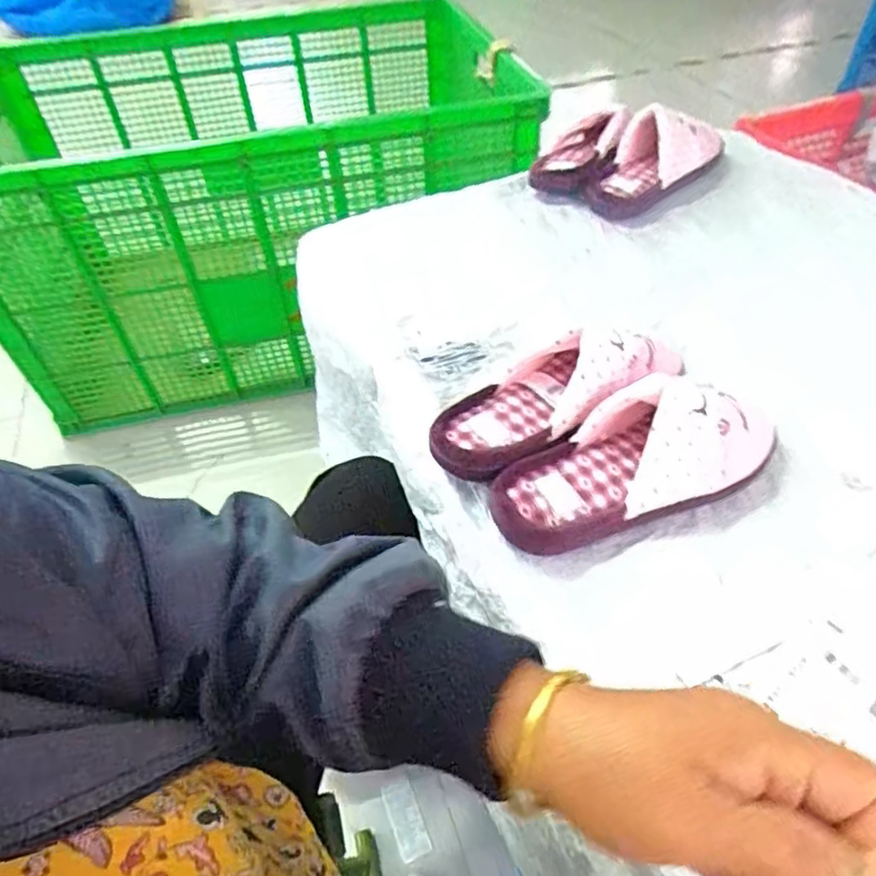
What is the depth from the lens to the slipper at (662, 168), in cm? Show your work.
Edges: (588, 206), (710, 125)
True span across the line of sight ≈ 18.1 cm
Span in pixels = sqrt((710 - 588)^2 + (206 - 125)^2) = 146 px
Focal length ≈ 620 px
Distance = focal length * true span / span in pixels = 620 * 18.1 / 146 = 76.9 cm
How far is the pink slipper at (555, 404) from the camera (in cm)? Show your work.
Edges: (435, 460), (653, 337)
True span across the line of sight ≈ 20.2 cm
Span in pixels = sqrt((653 - 435)^2 + (460 - 337)^2) = 250 px
Distance = focal length * true span / span in pixels = 620 * 20.2 / 250 = 50.1 cm
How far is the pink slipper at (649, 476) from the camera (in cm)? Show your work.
Edges: (490, 511), (762, 412)
True span across the line of sight ≈ 21.4 cm
Span in pixels = sqrt((762 - 490)^2 + (511 - 412)^2) = 289 px
Distance = focal length * true span / span in pixels = 620 * 21.4 / 289 = 45.9 cm
